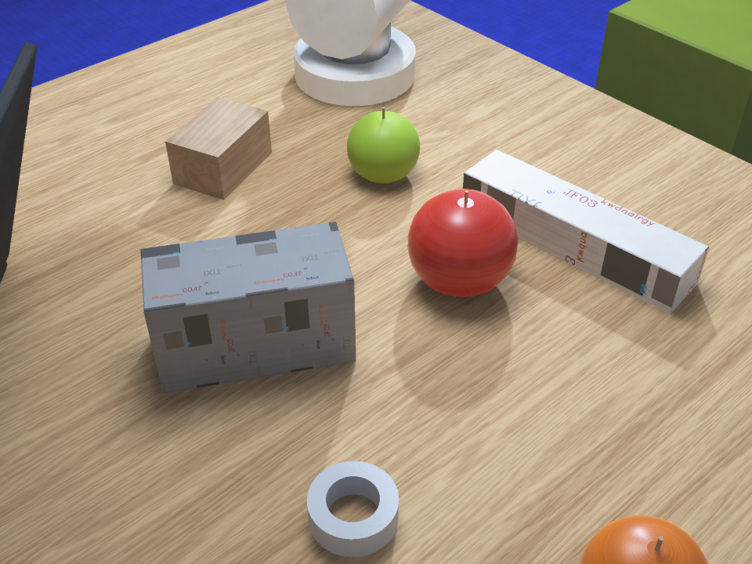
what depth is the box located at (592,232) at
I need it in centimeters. Approx. 69.0 cm
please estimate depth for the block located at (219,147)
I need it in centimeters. Approx. 76.5 cm
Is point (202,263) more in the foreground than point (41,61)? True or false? True
